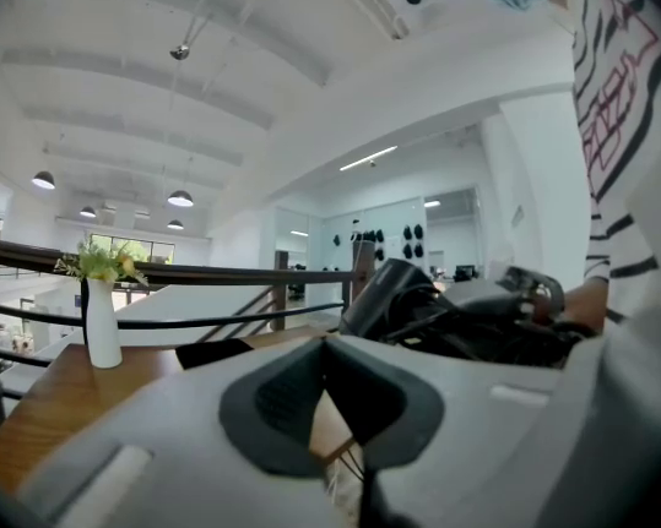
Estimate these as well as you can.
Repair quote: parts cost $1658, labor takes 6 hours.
Question: What's the depth of point (286, 172) in this frame in m?
Answer: ~2.50 m

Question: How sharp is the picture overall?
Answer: It is somewhat soft and blurry, with wide-angle distortion.

Question: Out of point (329, 272) and the spot at (211, 354), which one is the farther away?
Answer: point (329, 272)

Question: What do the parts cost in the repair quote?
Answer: $1658

Question: Is point (191, 260) nearer the camera than point (281, 241), or is it the reverse?
Answer: point (281, 241)

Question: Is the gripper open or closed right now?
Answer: It looks partly open.

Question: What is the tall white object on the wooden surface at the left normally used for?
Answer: It is a vase, normally used for holding flowers.

